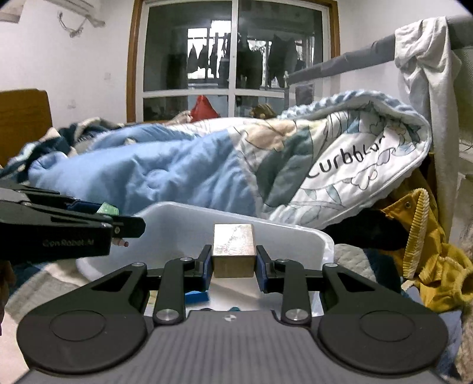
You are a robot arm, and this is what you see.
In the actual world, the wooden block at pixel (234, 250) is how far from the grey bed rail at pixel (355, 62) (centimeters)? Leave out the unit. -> 71.8
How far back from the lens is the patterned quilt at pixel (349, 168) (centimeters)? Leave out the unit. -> 31.3
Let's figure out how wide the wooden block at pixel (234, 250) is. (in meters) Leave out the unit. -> 0.025
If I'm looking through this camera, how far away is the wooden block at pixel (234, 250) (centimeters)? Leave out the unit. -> 12.5
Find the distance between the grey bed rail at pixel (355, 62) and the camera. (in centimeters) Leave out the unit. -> 52.2
